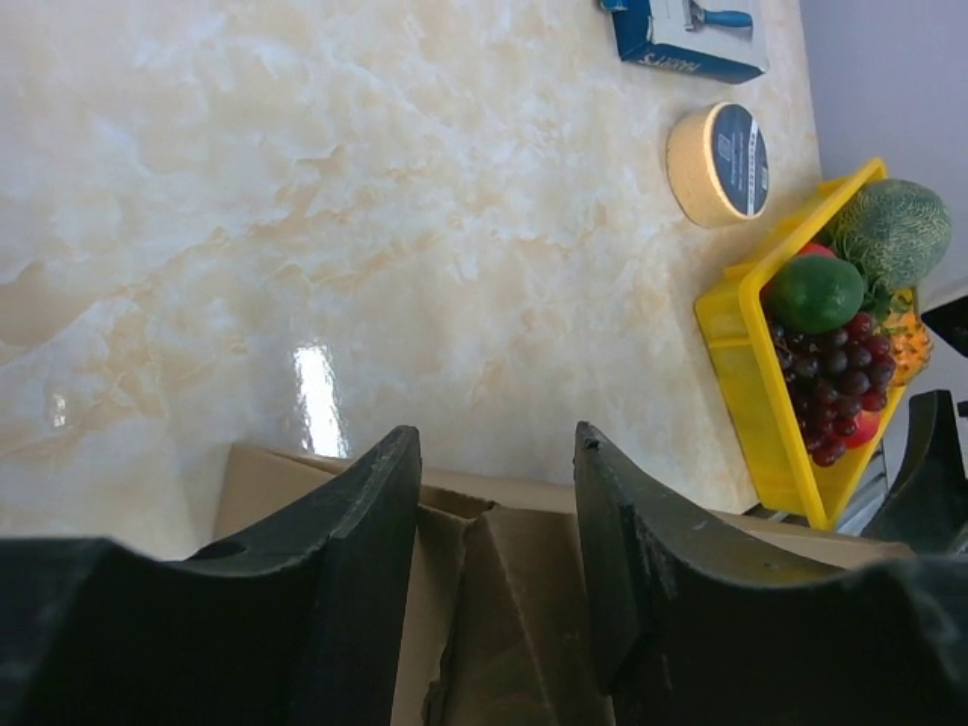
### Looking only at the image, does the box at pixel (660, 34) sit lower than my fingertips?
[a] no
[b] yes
a

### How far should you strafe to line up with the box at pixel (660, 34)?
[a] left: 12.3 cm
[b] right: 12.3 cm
b

